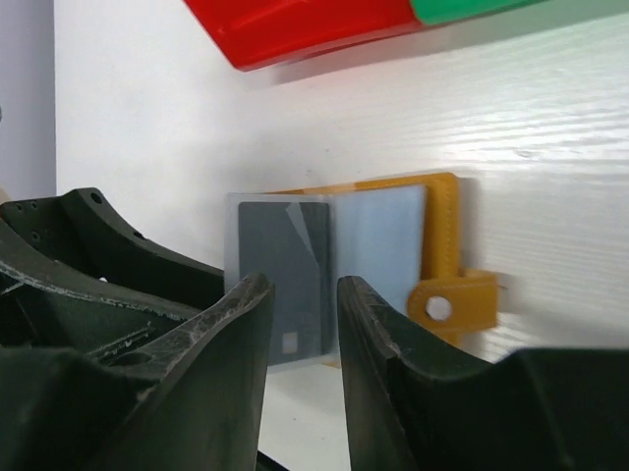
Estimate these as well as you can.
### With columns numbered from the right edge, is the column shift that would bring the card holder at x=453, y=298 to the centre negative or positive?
Positive.

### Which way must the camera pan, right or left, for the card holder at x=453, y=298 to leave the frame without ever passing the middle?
Left.

